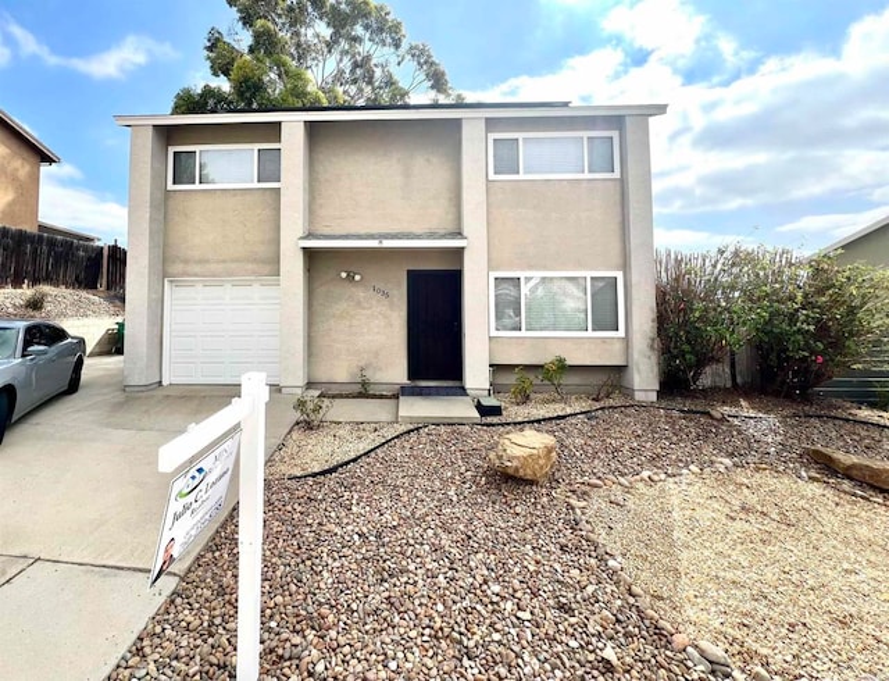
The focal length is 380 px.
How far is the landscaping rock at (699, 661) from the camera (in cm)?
234.0
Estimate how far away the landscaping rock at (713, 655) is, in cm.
236.7
